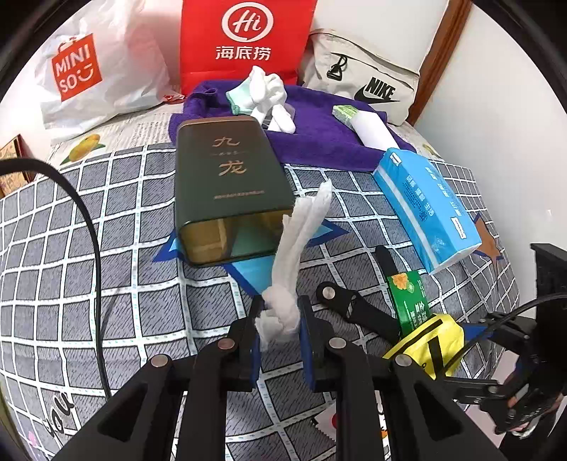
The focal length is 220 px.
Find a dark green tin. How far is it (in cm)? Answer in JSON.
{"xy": [226, 177], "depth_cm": 13.2}
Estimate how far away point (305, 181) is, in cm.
23.1
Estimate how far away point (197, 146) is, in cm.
14.4
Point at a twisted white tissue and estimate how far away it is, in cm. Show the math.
Pixel: (293, 248)
Edge pixels: (272, 342), (309, 196)
Size in the image = √((309 − 272)² + (342 − 196)²) = 151 px
Physical size ≈ 7.6 cm
Distance = focal length × physical size / size in the image = 220 × 7.6 / 151 = 11.1 cm
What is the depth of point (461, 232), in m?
0.172
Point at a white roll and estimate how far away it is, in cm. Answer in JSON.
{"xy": [372, 131], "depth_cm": 27.4}
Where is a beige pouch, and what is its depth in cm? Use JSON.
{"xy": [365, 78], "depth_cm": 32.9}
